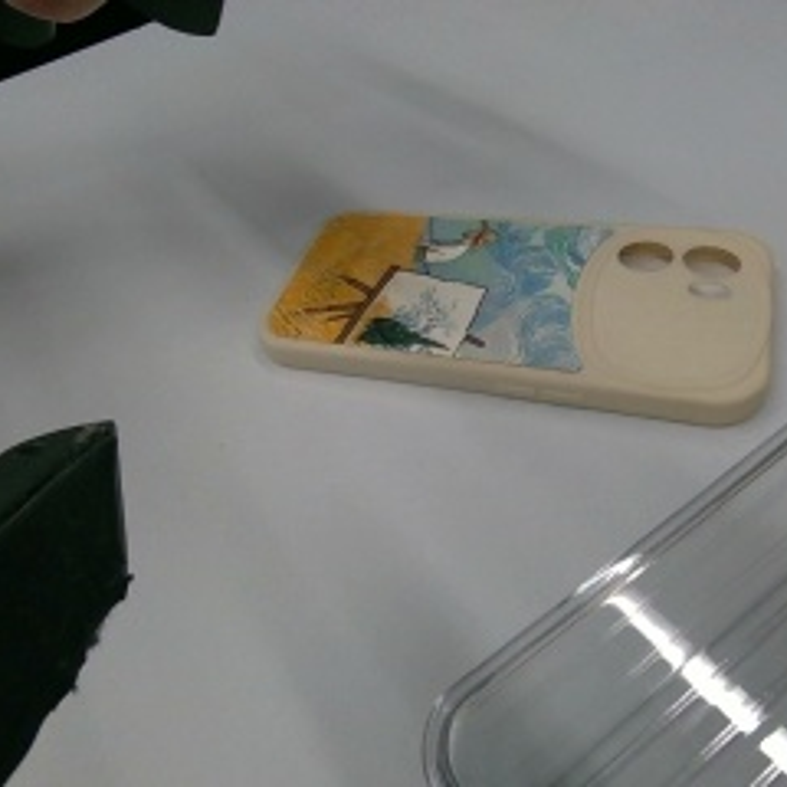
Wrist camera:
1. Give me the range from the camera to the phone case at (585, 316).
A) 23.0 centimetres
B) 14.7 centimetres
A
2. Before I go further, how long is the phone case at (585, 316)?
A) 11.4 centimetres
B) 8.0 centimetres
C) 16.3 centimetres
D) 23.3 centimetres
C
